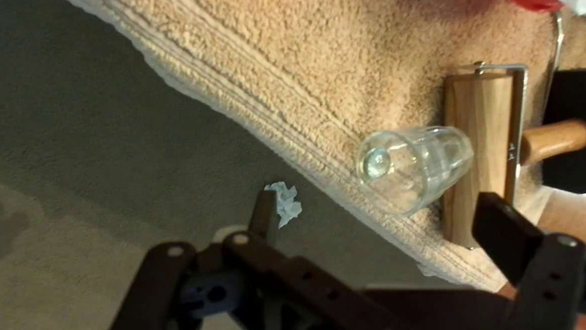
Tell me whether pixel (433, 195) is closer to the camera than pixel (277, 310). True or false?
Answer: false
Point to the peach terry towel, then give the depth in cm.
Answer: (302, 42), 20 cm
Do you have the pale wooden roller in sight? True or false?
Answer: true
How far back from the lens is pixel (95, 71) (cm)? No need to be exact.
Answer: 82 cm
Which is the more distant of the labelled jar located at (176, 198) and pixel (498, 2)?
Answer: not in this picture
